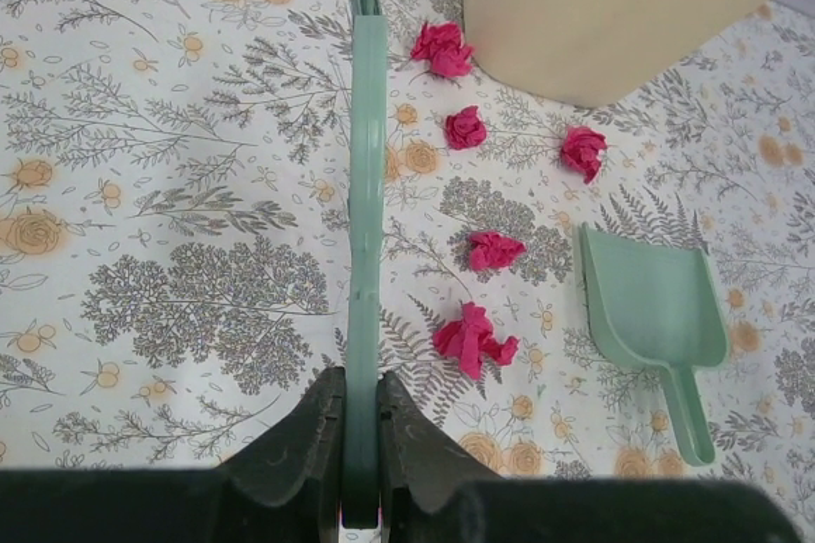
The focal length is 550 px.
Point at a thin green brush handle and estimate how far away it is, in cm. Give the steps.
Location: (370, 30)
Endpoints: (359, 527), (369, 16)
Apparent size = √((369 − 359)² + (527 − 16)²) = 511 px
Actual size ≈ 13.5 cm
Depth = focal length × actual size / apparent size = 550 × 13.5 / 511 = 14.5 cm
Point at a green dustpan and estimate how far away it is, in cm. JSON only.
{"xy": [656, 320], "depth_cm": 49.0}
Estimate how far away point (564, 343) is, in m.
0.449
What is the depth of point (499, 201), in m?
0.460
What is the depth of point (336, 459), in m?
0.114
